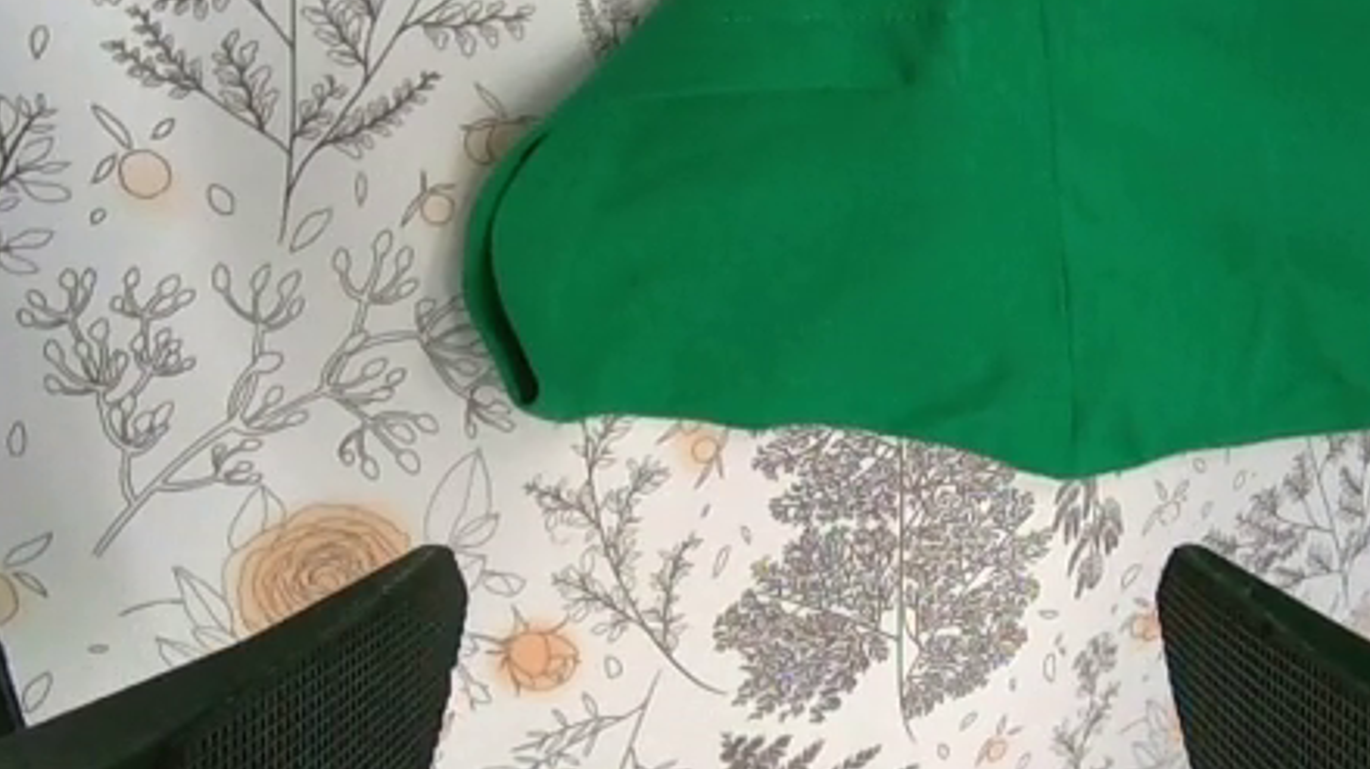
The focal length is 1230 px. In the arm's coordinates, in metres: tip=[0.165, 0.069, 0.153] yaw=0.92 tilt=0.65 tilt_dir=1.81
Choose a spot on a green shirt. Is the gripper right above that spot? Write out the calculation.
Green shirt: at (1265, 10)
Going straight down, the gripper lands at: (540, 288)
Gap right in the image ≈ 0.200 m
Gap up in the image ≈ 0.052 m
Image right, in the arm's axes = (cos(yaw), sin(yaw)) = (cos(0.92), sin(0.92)) = (0.606, 0.796)
Image up, in the arm's axes = (-sin(yaw), cos(yaw)) = (-0.796, 0.606)
Move = gap right × image right + gap up × image up = 0.200 × (0.606, 0.796) + 0.052 × (-0.796, 0.606) = (0.080, 0.191) m
Target = tip + move = (0.165, 0.069) + (0.080, 0.191) = (0.245, 0.260) m
Length of the move = √(0.080² + 0.191²) = 0.207 m
Lined up (within 0.02 m)? 0.207 ≥ 0.02, so no
